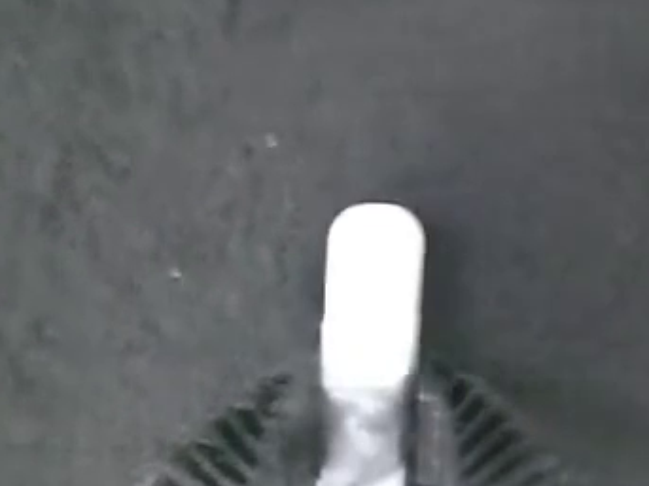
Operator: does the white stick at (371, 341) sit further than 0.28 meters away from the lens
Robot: no
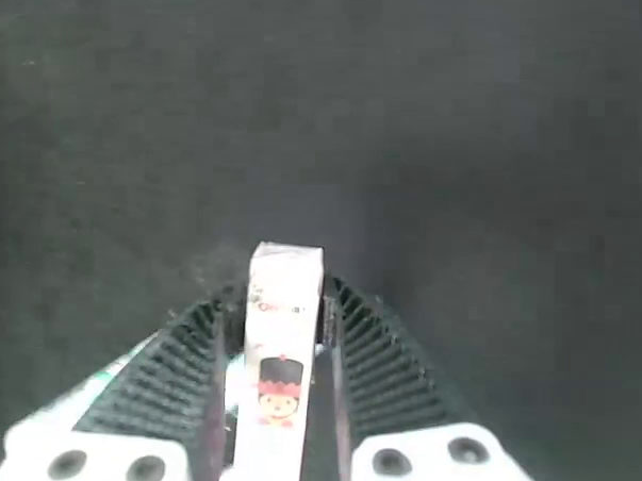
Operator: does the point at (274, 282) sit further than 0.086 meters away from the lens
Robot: yes
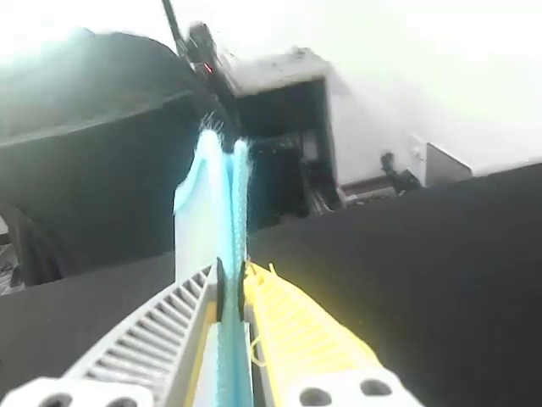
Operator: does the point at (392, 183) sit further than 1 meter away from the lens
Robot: yes
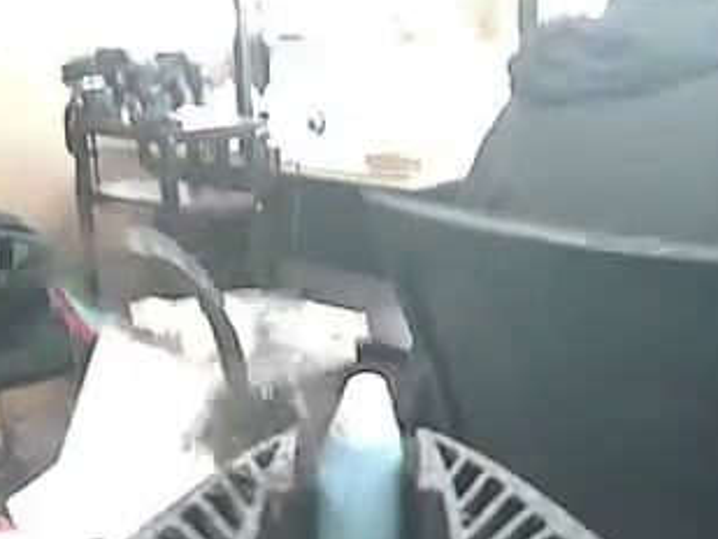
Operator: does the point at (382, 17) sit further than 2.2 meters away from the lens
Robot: yes
